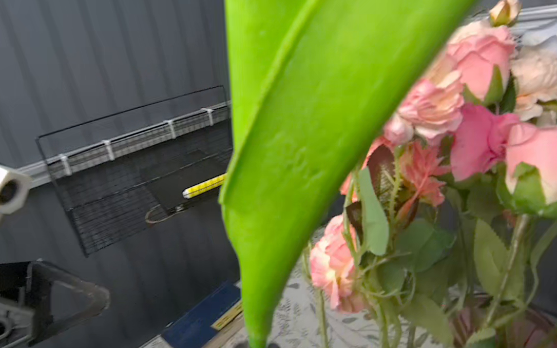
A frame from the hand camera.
(1) Compute the depth of the point at <150, 3> in camera coordinates. In mm, please. Roughly is fine. Use a full sentence.
Solution: From the viewpoint of this photo, the point at <150, 3> is 627 millimetres away.
(2) Measure the point at <150, 3> to the point at <208, 321>, straight line. In mm, please. Roughly is fine. Use a full sentence.
Solution: The point at <208, 321> lies at a distance from the point at <150, 3> of about 594 millimetres.
(3) So how far is the point at <521, 39> from the point at <141, 42>? In mm, please. Roughly is fine. Use a full sentence.
Solution: The point at <141, 42> lies at a distance from the point at <521, 39> of about 580 millimetres.
(4) depth of the point at <370, 234>
In mm, please. Roughly is fine. Use a full sentence.
Solution: Looking through the camera, the point at <370, 234> is about 194 millimetres away.
(5) camera to the point at <208, 321> distance pls
In mm, please. Roughly is fine. Use a full sentence.
Solution: Relative to the camera, the point at <208, 321> sits at a depth of 705 millimetres.
